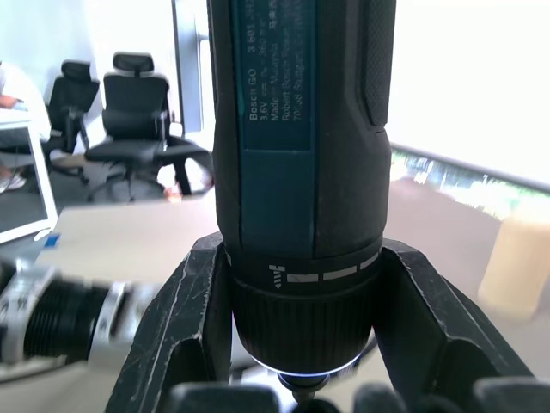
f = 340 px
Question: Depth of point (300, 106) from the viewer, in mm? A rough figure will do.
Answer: 60

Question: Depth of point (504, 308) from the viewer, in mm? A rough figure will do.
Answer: 401

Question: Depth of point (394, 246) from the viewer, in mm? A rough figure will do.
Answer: 81

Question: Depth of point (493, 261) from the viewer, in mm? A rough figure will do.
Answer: 413

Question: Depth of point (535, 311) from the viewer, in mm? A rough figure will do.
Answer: 403

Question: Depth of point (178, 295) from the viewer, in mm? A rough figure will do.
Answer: 64

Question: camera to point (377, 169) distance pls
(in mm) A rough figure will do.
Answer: 66

